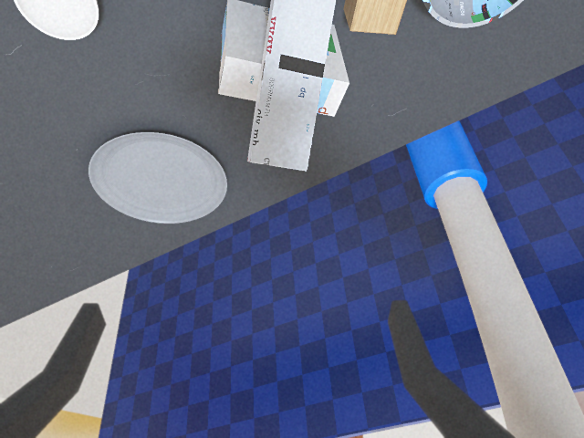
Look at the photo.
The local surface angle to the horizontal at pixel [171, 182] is 0°.
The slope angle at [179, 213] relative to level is 22°.
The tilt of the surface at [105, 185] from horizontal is 23°.
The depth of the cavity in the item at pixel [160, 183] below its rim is 1.0 centimeters.
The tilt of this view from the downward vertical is 52°.
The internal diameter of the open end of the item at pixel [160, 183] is 17.6 centimeters.
